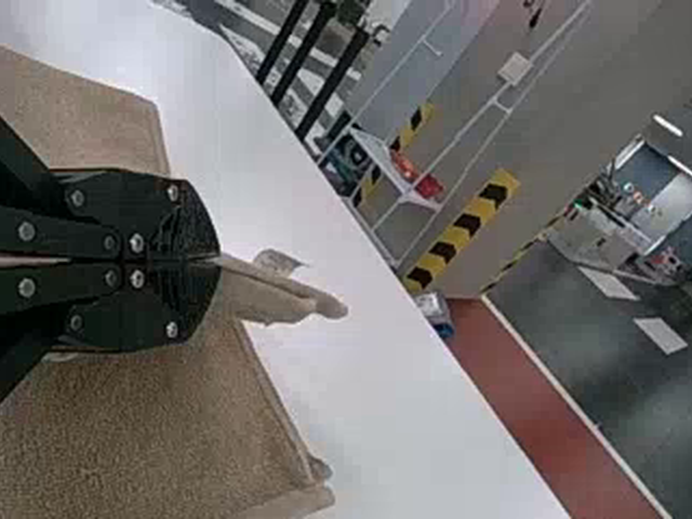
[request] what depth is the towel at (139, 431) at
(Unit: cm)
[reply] Around 25 cm
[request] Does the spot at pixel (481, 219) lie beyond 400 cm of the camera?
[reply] No
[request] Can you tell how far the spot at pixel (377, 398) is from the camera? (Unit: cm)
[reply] Around 39 cm
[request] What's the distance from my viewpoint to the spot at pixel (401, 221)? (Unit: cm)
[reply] Around 250 cm
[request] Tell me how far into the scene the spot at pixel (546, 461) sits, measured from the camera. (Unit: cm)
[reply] Around 205 cm
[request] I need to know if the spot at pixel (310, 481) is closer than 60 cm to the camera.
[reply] Yes
